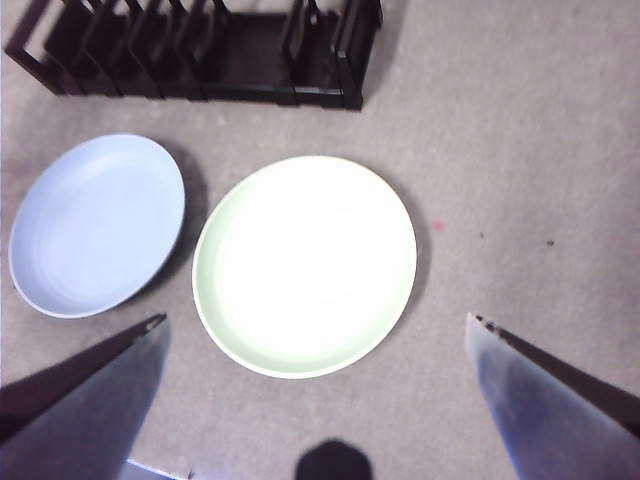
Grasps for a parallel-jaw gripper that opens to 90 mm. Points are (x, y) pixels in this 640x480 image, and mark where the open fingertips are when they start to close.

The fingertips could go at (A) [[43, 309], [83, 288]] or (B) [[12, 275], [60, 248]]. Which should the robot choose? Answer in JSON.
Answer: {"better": "B", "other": "off_balance"}

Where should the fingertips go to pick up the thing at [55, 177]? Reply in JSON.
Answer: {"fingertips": [[48, 319], [65, 292]]}

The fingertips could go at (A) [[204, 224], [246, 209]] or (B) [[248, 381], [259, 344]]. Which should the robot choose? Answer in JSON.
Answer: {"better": "B", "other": "slips"}

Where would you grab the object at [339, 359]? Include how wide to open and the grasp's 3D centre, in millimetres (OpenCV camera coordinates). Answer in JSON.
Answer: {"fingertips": [[370, 200], [393, 178]], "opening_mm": 30, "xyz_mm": [50, -46, 416]}

